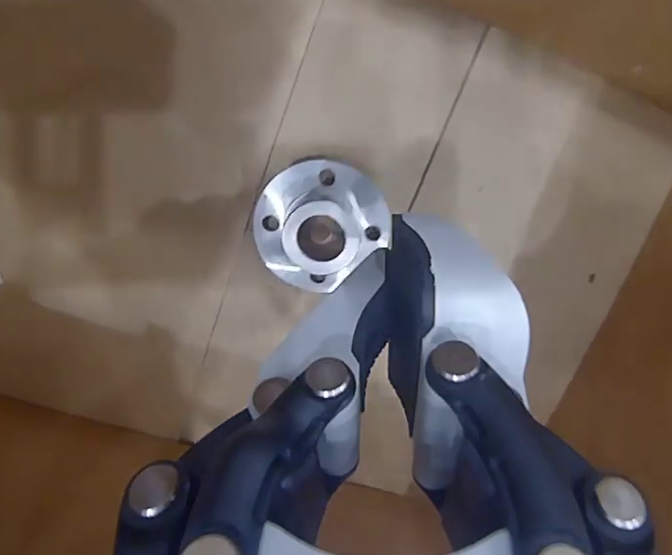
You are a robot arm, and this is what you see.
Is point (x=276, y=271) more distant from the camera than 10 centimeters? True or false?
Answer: True.
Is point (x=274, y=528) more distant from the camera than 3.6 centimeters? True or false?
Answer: True.
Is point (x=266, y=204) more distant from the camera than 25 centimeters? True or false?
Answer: False.
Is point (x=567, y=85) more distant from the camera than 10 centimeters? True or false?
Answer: True.
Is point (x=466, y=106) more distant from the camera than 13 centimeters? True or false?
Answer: True.
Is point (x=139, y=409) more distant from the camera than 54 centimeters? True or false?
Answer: False.
